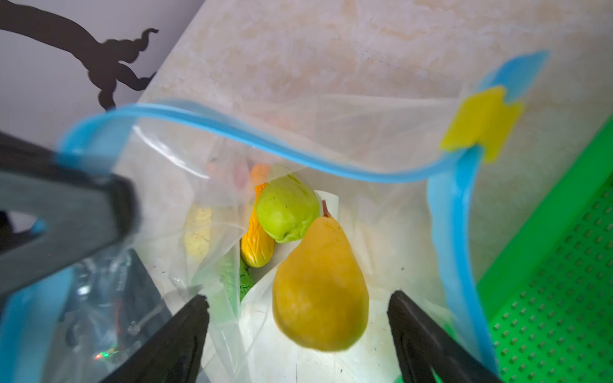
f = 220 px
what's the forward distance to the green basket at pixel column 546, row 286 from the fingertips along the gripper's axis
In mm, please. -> 62 millimeters
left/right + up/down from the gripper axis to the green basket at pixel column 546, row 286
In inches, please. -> right by 8.4 inches; down by 2.7 inches
